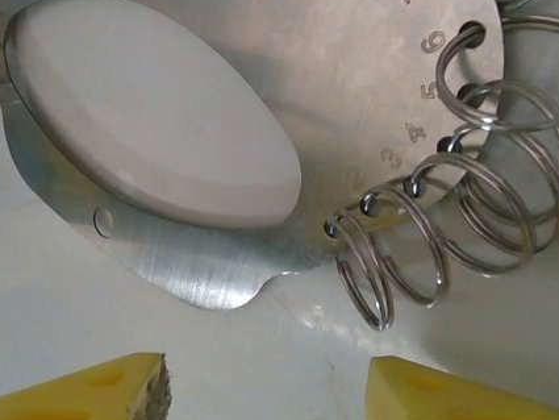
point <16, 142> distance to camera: 176 mm
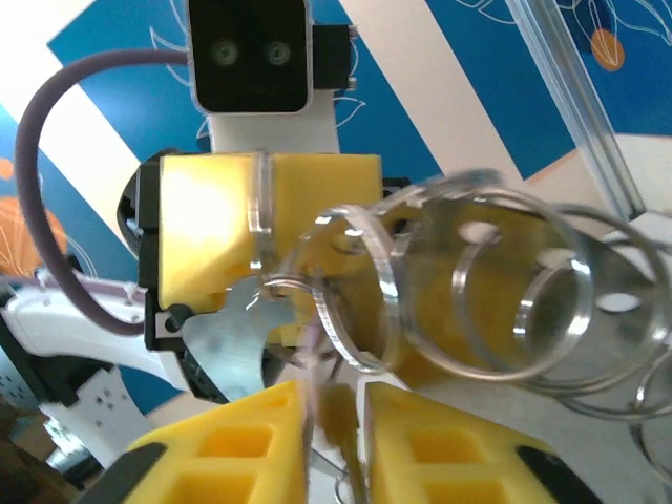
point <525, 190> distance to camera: 705 mm
